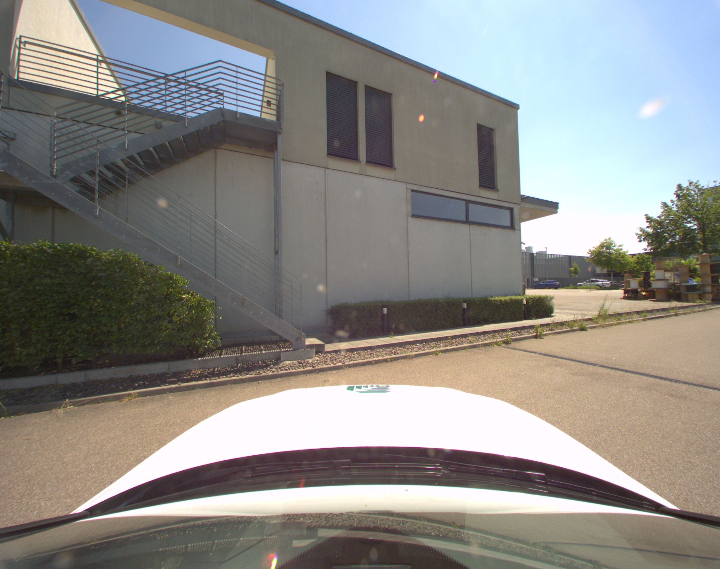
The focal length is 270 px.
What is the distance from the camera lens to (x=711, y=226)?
78.5 ft

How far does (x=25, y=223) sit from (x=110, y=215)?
3.06 m

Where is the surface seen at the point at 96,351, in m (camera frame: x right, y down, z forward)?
(-4.07, 1.03, 4.08)

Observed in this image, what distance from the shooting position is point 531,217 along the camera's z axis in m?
14.1

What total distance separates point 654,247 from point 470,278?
30.0 m

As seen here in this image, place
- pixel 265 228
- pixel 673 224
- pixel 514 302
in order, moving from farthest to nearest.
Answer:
pixel 673 224 → pixel 514 302 → pixel 265 228

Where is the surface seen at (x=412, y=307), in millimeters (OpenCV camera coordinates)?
(1358, 715, 7758)

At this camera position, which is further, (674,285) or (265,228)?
(674,285)

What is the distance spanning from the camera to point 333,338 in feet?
22.5

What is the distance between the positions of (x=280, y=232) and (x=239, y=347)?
2727 millimetres

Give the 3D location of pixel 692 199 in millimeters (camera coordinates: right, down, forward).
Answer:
(30532, -7615, 25089)

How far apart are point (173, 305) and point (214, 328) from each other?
0.74 metres

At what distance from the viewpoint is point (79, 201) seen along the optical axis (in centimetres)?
398

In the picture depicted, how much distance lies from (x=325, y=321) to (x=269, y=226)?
306 cm

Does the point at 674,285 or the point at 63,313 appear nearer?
the point at 63,313

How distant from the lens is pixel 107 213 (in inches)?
162

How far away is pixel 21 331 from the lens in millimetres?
4149

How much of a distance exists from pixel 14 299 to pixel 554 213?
17.5 metres

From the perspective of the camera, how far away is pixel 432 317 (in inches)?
317

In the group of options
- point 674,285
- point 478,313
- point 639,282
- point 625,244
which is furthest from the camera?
point 625,244

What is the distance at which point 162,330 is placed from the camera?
4416 millimetres

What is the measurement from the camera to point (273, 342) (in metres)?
5.86

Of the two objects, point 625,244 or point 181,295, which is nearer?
point 181,295
